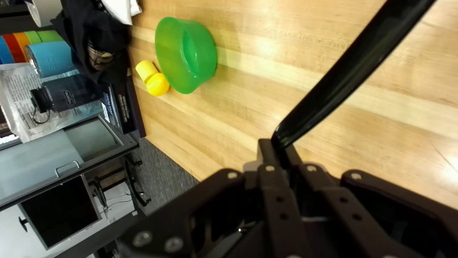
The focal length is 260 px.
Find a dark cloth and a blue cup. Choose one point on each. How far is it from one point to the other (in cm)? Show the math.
Dark cloth: at (83, 24), depth ≈ 53.6 cm
Blue cup: at (50, 54), depth ≈ 65.9 cm
Difference in the image plane ≈ 15.4 cm
Depth difference = 65.9 - 53.6 = 12.3 cm
Distance = √(difference in the image plane² + depth difference²) = √(15.4² + 12.3²) = 19.7 cm
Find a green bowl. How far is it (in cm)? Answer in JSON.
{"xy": [183, 41], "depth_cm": 45.3}
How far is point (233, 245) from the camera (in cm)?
8.4
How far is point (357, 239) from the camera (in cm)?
7.5
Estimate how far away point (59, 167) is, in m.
3.175
